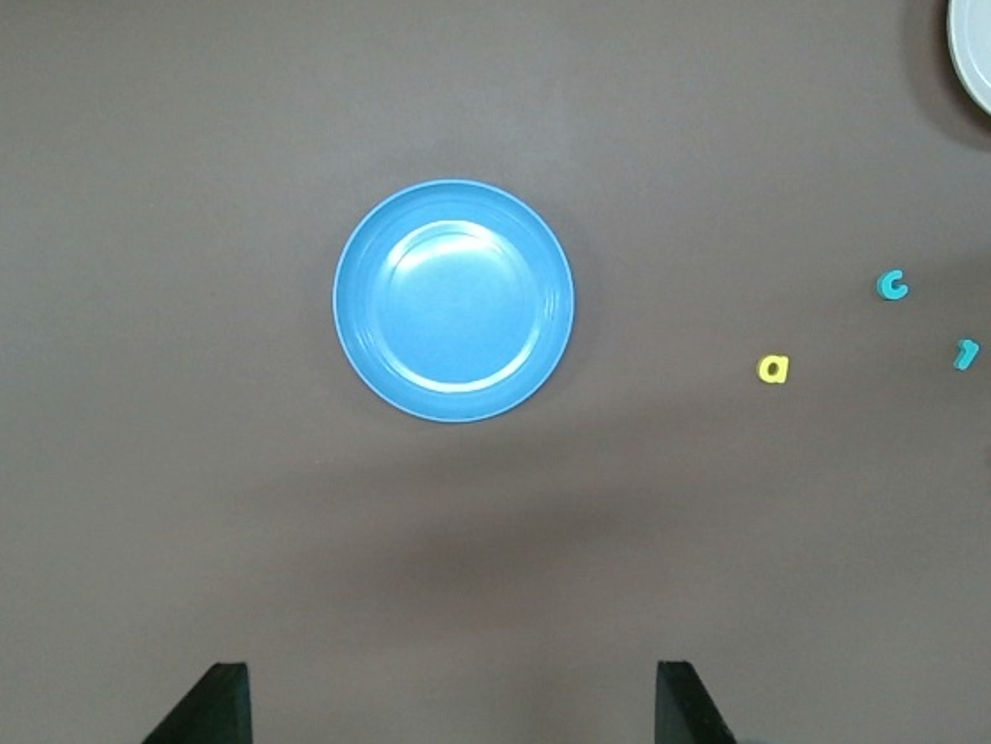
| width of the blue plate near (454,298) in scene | 0.199 metres |
